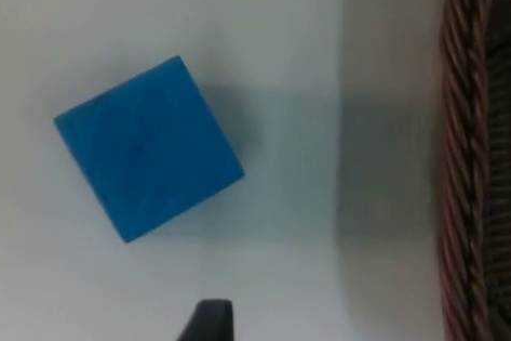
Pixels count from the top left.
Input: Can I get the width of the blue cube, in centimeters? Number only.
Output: 4.9
